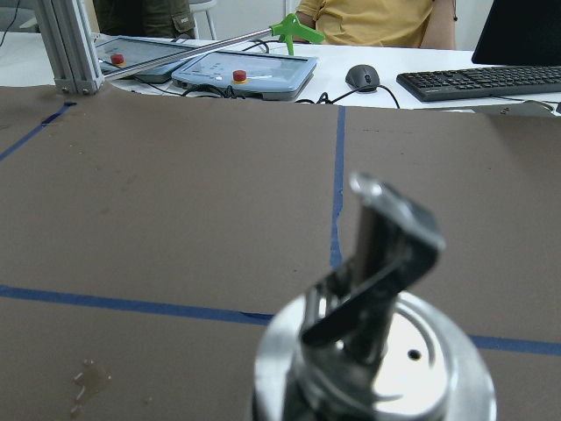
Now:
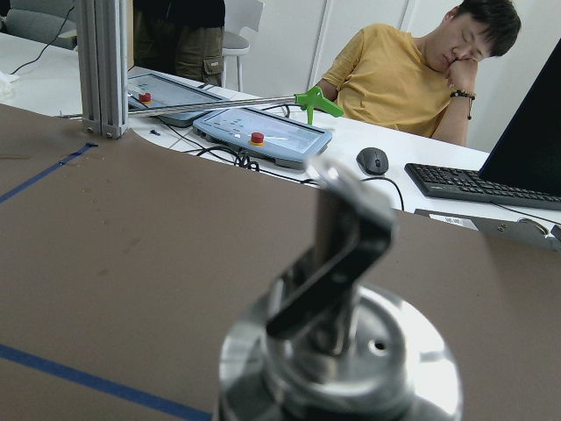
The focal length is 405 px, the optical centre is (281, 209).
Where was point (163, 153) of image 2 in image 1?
[144, 98]
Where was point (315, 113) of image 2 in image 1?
[295, 45]
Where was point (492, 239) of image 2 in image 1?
[495, 117]
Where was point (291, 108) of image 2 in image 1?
[270, 45]
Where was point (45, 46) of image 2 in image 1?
[3, 33]
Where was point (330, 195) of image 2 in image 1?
moved
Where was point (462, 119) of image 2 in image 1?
[448, 22]
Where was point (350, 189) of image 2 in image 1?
moved
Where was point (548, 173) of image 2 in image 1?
[544, 42]
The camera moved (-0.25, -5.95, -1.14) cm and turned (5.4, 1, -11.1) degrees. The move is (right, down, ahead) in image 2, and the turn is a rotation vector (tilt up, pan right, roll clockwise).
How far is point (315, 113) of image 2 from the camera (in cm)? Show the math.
Match in image 1: (295, 45)
Lens distortion: small
Without the rotation = (295, 45) rotated by (-5.4, -1, 11.1) degrees = (314, 93)
Disparity in y = 93 - 113 = -20 px
Pixels from centre = 93 - 209 = -116 px
Depth = (focal length × move down - pixels from centre × move ahead) / disparity = (405 × (-5.95) - (-116) × (-1.14)) / (-20) = (-2409.75 - 132.24) / (-20) = -2541.99 / (-20) = 127.1 cm
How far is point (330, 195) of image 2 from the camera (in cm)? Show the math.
Match in image 1: it moved, so can't triangulate
Depth by eye ≈ 14.5 cm
